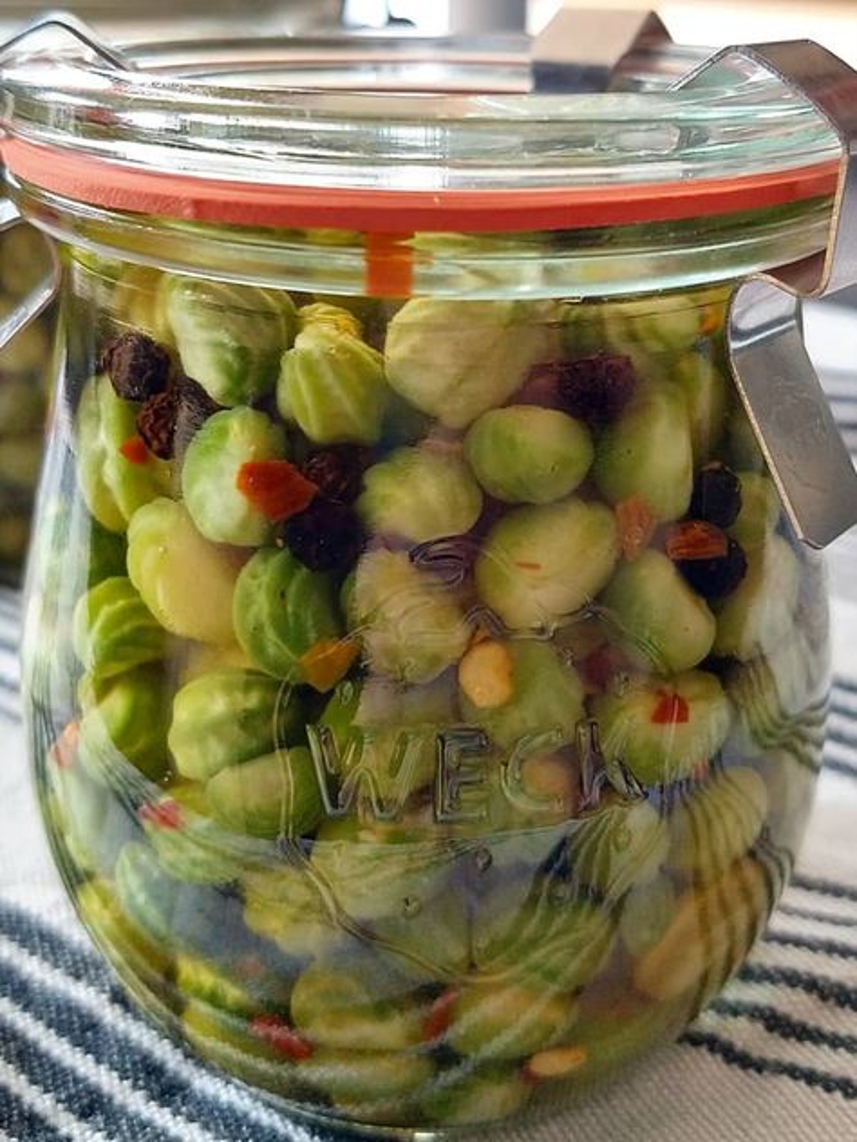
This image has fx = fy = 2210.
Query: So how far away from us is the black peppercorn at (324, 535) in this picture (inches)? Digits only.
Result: 6.0
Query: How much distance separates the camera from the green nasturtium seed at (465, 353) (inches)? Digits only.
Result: 6.0
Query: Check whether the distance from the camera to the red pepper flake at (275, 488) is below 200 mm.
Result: Yes.
